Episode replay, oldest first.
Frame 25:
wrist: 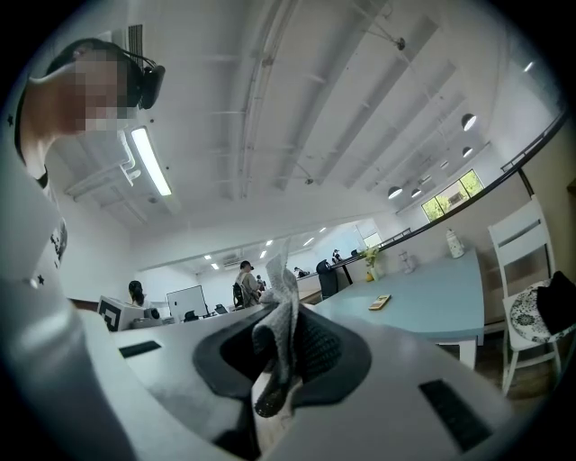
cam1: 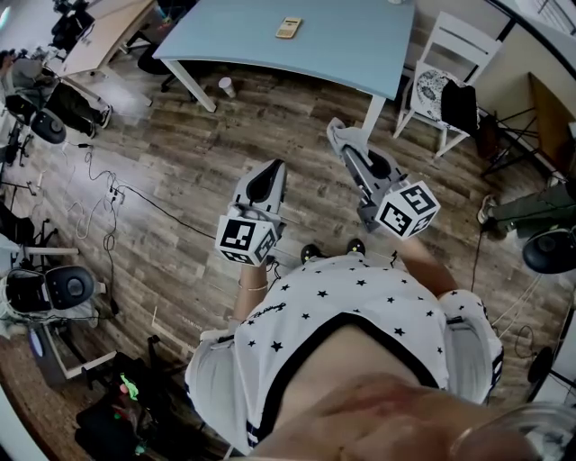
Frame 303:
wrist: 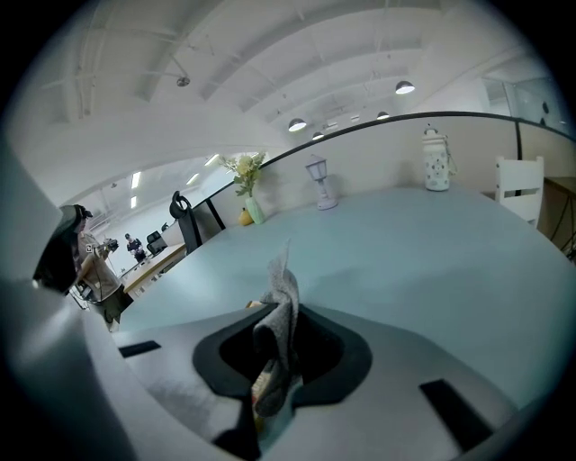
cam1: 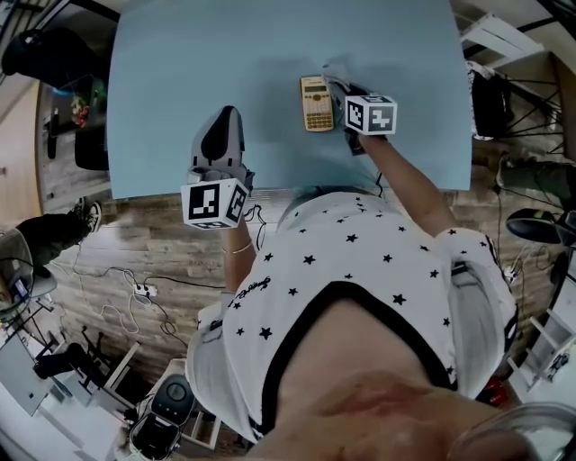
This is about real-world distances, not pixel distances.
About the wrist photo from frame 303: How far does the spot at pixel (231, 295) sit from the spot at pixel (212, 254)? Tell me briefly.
I'd say 0.32 meters.
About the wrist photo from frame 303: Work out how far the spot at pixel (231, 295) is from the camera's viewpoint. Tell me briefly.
0.23 meters or so.
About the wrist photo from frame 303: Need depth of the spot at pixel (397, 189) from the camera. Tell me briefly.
Looks like 0.38 meters.
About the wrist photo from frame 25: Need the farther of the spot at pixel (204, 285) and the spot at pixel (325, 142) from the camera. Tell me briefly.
Probably the spot at pixel (204, 285).
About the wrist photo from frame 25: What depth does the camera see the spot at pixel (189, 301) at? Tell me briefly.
It's 3.06 meters away.
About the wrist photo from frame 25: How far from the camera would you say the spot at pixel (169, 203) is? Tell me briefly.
Roughly 2.23 meters from the viewpoint.
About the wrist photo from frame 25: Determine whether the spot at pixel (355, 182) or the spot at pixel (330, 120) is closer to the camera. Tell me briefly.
That would be the spot at pixel (330, 120).
